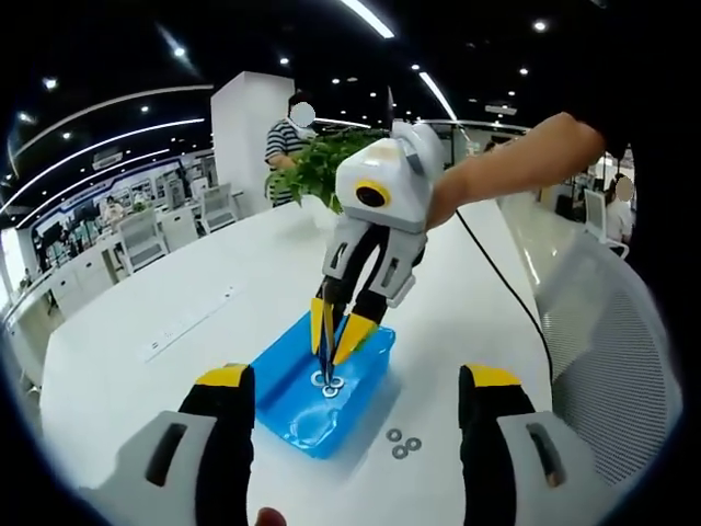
Could you estimate how far pixel [233, 153] is from the camera? approximately 272.7 centimetres
Has pixel [428, 192] got more than 34 centimetres of space between it and the camera? Write 1 for yes and 0 for no. 0
Is the distance from the camera to pixel [213, 199] greater than the distance to pixel [379, 339]? Write 1 for yes and 0 for no. 1
For pixel [199, 133] and pixel [324, 432], which is farther from the camera? pixel [199, 133]
Pixel [447, 329] is how far from the camera? approximately 32.2 centimetres
